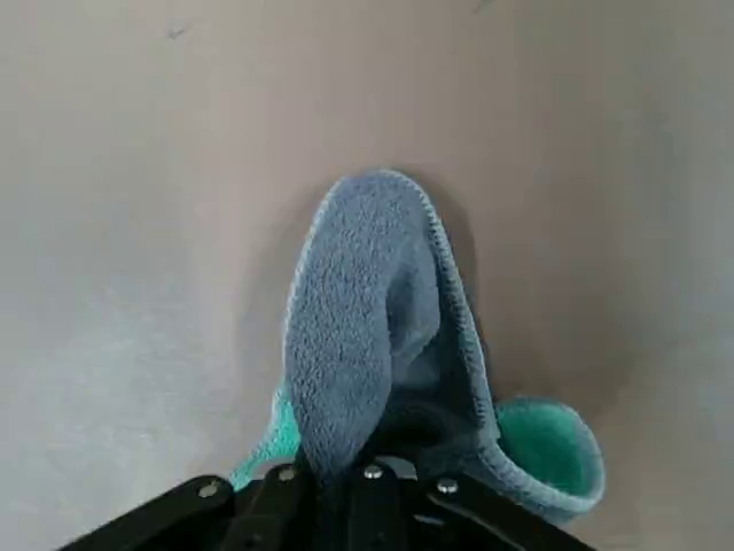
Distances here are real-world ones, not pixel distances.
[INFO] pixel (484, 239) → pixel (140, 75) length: 14.3 centimeters.
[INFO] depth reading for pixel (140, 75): 16.7 centimeters.
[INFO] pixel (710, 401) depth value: 16.0 centimeters.
